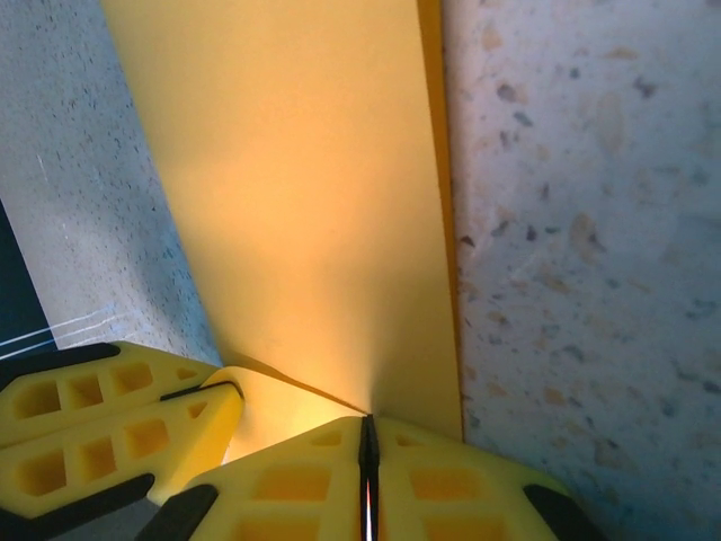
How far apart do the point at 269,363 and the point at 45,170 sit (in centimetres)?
25.1

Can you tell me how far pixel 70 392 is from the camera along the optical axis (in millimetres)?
121

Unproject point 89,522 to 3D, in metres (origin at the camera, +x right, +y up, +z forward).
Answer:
(-0.063, -0.057, 0.100)

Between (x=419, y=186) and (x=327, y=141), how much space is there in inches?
0.78

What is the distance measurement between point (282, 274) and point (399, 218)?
1.57 inches

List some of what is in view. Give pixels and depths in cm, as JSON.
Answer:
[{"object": "paper", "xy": [304, 203], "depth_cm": 8.4}]

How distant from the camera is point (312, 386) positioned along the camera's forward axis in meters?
0.11

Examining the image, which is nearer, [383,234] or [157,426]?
[383,234]

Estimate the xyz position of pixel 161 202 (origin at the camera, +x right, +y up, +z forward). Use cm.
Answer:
(-6.7, 2.4, 14.7)

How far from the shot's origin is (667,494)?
0.177 ft

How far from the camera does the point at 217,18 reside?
8.6cm

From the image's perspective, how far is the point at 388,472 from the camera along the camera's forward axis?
66 mm

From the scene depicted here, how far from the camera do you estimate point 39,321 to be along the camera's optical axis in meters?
0.60

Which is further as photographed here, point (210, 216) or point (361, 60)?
point (210, 216)

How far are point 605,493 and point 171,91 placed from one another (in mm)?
122

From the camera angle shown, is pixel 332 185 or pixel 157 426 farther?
pixel 157 426

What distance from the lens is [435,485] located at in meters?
0.07

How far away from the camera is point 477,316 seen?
0.219 feet
